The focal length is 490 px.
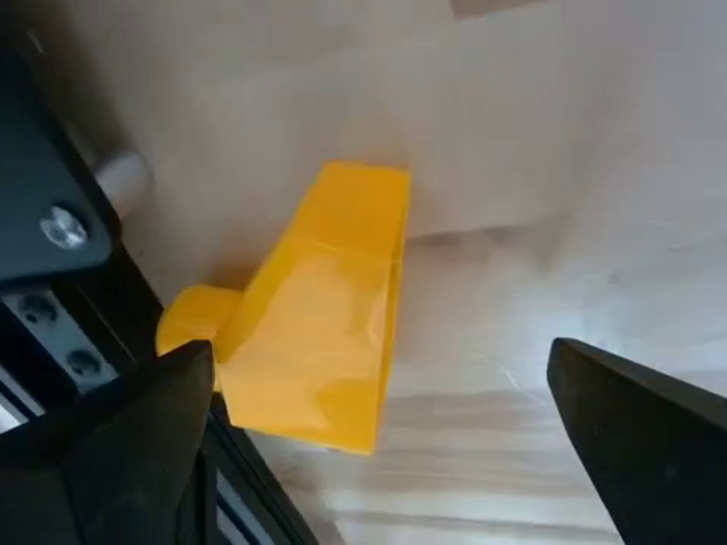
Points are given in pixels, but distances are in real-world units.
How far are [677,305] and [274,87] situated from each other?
101mm

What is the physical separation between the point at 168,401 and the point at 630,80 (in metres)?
0.097

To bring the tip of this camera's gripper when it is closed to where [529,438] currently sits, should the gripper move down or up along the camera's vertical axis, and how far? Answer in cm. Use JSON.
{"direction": "down", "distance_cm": 3.2}

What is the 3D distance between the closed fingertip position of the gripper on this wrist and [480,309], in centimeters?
3.1

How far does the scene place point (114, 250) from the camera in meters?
0.099

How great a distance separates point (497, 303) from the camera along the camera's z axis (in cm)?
12.3

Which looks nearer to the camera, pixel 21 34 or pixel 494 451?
pixel 21 34

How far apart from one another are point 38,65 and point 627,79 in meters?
0.120

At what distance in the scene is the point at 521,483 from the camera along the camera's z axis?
0.173 metres

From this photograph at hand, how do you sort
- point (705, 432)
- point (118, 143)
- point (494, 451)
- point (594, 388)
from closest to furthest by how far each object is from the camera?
1. point (705, 432)
2. point (594, 388)
3. point (118, 143)
4. point (494, 451)

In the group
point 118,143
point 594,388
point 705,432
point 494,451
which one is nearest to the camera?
point 705,432

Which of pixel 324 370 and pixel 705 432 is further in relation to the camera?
pixel 324 370

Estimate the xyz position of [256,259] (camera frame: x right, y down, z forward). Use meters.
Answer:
(-0.028, -0.003, 0.130)

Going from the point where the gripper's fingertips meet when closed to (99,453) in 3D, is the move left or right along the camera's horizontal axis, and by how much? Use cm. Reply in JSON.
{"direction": "left", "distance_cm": 4.1}

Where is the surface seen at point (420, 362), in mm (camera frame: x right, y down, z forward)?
(16, 26, 143)

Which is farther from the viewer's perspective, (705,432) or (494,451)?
(494,451)

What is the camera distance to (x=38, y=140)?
0.087m

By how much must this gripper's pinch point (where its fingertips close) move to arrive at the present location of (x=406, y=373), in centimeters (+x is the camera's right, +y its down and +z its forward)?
(0.7, 1.0, 3.8)

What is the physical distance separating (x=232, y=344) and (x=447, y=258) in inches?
2.10

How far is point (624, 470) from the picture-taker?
0.277 feet

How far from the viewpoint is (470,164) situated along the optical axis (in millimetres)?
101

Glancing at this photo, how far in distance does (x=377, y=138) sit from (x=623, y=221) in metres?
0.054

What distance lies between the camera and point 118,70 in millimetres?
103

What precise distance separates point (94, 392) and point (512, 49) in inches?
3.57

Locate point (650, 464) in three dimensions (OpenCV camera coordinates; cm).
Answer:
(4.6, 3.1, 7.9)

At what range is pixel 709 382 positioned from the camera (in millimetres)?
126

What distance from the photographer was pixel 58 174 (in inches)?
3.55
